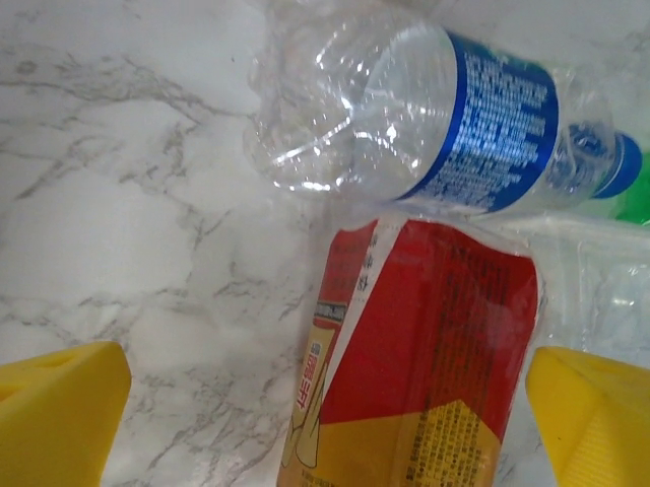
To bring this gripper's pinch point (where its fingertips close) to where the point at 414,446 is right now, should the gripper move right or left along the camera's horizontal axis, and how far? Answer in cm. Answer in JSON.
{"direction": "right", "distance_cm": 2.0}

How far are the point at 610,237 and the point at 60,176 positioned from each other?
0.703 feet

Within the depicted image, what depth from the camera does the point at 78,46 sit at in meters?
0.128

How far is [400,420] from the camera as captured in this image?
0.298 feet

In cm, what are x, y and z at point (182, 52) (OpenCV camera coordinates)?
(-5.0, -6.7, 13.9)

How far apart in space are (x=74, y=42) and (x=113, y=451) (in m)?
0.130

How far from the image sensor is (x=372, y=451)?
3.59 inches

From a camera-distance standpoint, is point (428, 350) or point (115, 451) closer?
point (428, 350)

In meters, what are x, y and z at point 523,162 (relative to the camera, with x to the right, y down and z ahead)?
(0.060, -0.024, 0.118)

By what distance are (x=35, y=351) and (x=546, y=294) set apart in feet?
0.652

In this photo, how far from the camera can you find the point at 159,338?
0.127 m

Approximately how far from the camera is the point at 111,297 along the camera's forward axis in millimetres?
123

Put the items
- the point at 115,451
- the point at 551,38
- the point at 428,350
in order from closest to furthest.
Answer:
the point at 428,350 → the point at 115,451 → the point at 551,38

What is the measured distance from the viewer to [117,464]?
11.9 cm

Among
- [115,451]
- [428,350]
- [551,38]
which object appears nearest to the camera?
[428,350]

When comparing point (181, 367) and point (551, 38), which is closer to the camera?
point (181, 367)

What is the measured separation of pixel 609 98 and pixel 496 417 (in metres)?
0.206

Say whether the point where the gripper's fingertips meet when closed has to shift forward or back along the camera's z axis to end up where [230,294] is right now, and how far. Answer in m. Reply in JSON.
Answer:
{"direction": "forward", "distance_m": 0.040}

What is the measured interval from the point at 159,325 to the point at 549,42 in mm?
229

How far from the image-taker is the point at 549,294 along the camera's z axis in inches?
7.21

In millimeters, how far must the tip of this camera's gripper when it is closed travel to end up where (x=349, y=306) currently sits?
17

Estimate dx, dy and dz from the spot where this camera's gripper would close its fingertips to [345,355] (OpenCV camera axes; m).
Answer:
(0.005, -0.001, 0.005)

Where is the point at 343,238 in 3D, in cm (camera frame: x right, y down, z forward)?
(0.6, -0.1, 12.8)

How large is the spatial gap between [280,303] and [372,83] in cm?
8.0

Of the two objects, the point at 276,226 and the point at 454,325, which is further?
the point at 276,226

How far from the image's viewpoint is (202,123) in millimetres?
139

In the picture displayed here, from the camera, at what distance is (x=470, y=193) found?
4.83 inches
